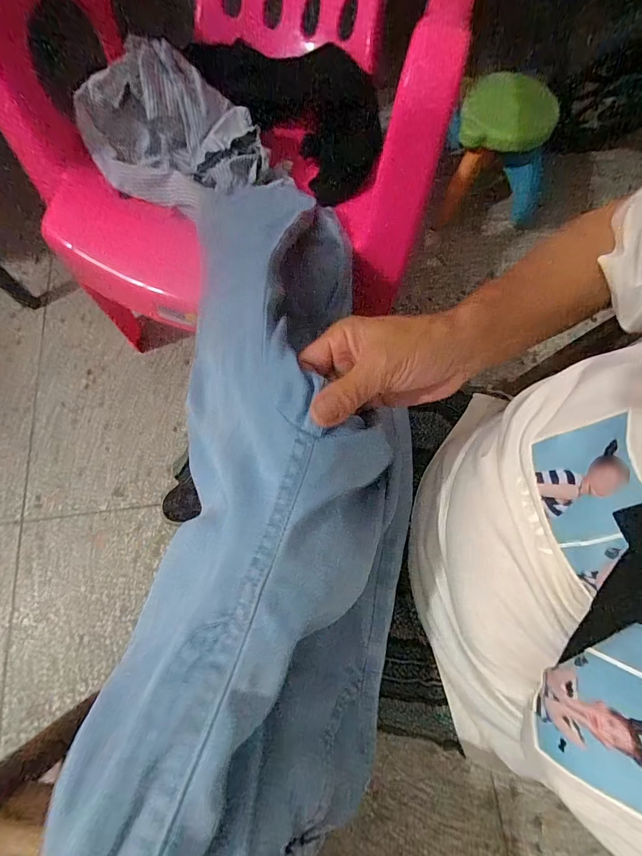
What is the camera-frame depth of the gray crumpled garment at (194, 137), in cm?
59.8
